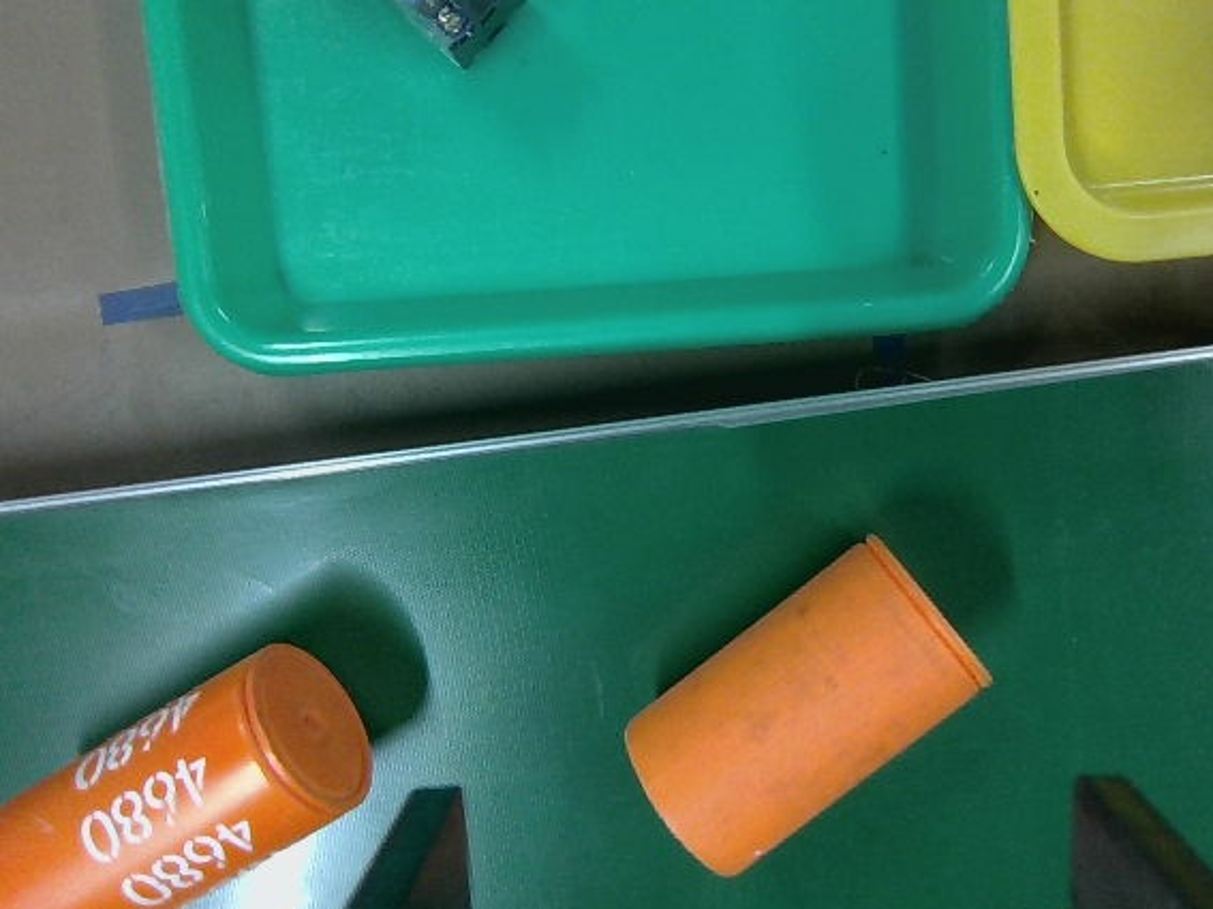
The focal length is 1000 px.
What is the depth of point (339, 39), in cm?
30.4
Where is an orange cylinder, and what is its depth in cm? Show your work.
Pixel: (253, 760)
Opposite edges: (124, 729), (215, 884)
Apparent span = √((215 - 124)² + (884 - 729)²) = 180 px
Real span ≈ 4.4 cm
Depth = focal length × real span / apparent span = 1000 × 4.4 / 180 = 24.4 cm
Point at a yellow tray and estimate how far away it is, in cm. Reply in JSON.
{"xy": [1190, 65], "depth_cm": 31.2}
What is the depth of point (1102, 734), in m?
0.27
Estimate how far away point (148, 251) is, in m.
0.31
